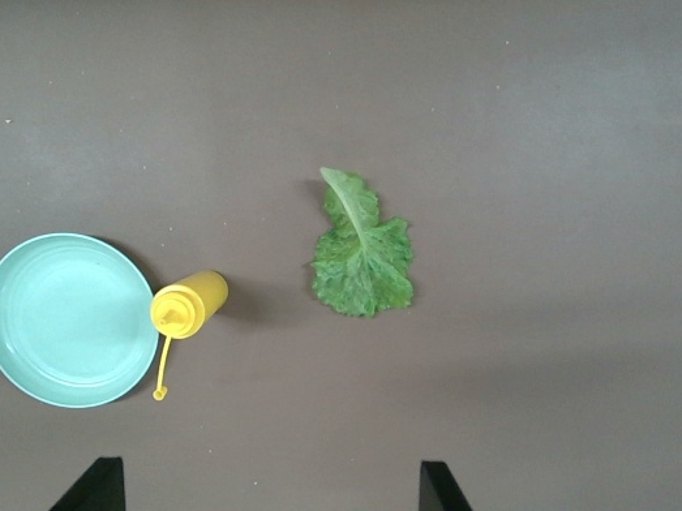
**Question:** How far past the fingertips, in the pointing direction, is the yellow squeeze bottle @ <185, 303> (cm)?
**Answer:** Approximately 26.4 cm.

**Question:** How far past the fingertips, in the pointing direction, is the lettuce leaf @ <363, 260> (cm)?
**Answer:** Approximately 38.9 cm.

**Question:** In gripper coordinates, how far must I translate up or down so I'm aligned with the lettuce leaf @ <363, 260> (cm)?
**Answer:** 4.6 cm up.

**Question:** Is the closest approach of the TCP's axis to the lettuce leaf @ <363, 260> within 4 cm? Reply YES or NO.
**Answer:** NO.

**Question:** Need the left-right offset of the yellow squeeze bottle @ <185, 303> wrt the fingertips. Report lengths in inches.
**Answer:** 3.6 in to the left.

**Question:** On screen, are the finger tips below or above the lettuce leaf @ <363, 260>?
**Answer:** Below.

